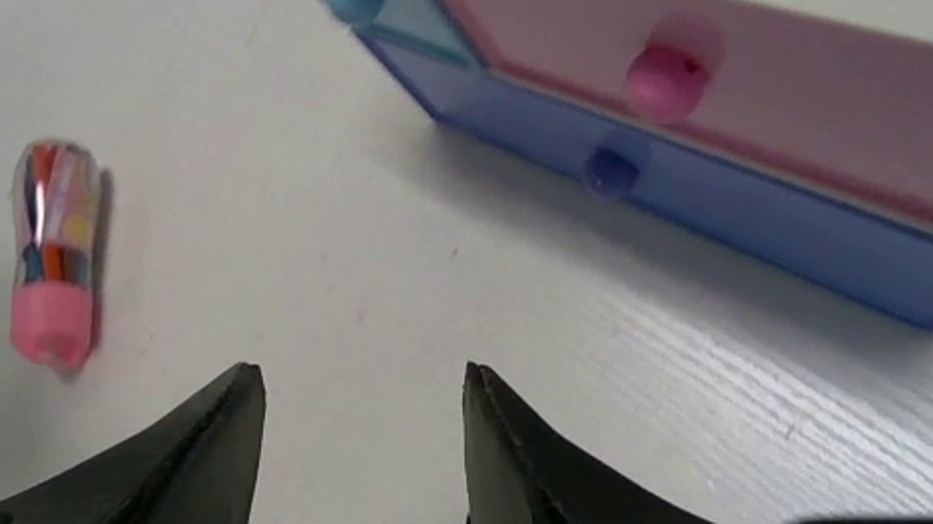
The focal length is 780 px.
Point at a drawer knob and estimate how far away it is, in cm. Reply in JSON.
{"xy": [666, 80], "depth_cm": 18.8}
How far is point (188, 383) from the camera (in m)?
0.403
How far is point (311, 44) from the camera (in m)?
0.438
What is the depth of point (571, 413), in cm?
30.1
